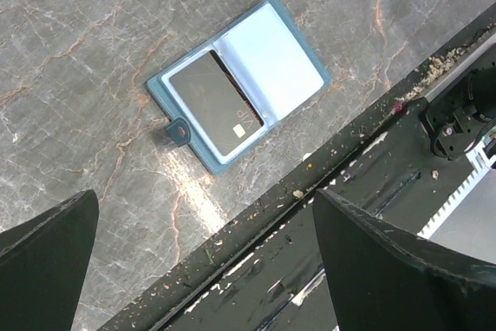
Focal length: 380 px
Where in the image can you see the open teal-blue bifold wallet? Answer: column 270, row 59
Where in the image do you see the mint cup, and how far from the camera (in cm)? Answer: No mint cup visible.
